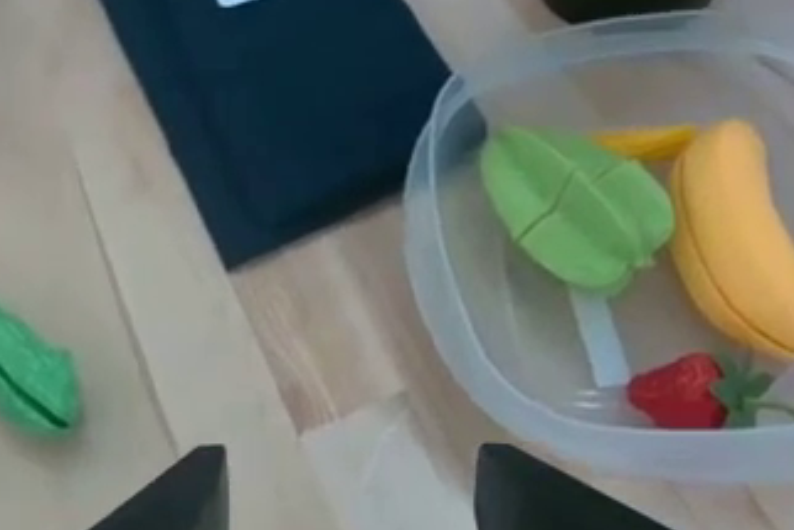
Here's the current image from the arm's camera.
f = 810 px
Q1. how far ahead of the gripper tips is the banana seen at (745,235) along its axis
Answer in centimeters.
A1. 17.5 centimeters or so.

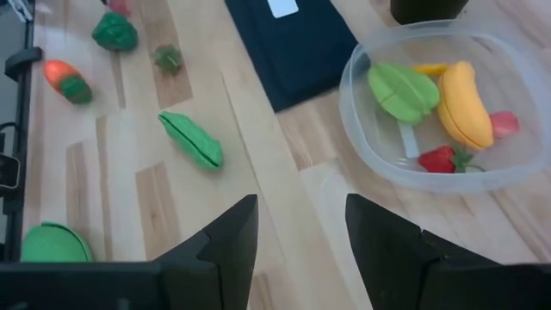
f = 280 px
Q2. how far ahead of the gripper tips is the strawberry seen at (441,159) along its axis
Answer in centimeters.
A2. 13.7 centimeters or so.

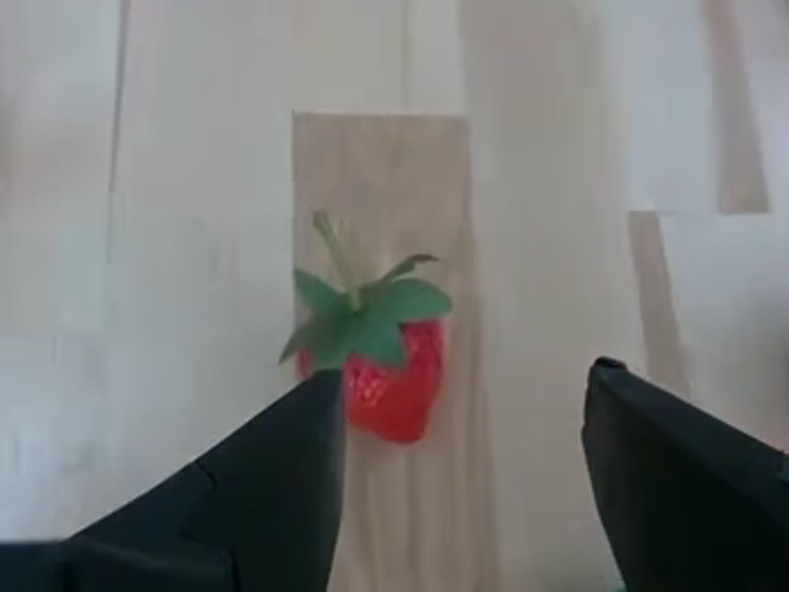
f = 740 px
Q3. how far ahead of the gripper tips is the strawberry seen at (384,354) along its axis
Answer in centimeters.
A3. 3.6 centimeters or so.

